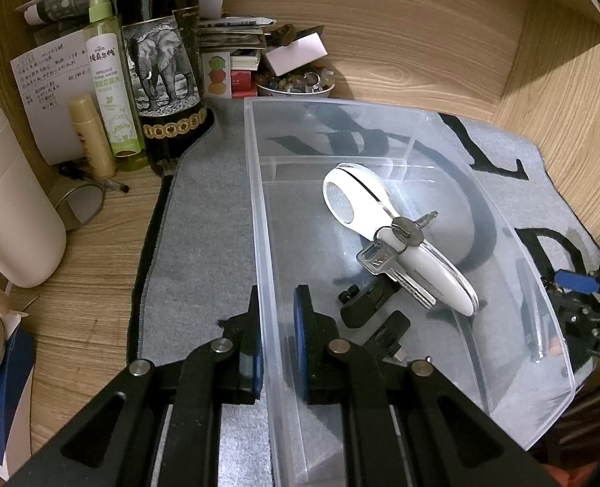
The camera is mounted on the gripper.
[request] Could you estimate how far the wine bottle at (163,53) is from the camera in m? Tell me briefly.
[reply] It's about 0.145 m away.
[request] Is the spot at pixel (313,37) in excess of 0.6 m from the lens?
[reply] Nope
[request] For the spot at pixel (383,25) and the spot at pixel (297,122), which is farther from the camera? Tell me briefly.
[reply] The spot at pixel (383,25) is further away.
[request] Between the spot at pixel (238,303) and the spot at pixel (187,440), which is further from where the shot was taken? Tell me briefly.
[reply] The spot at pixel (238,303) is the more distant one.
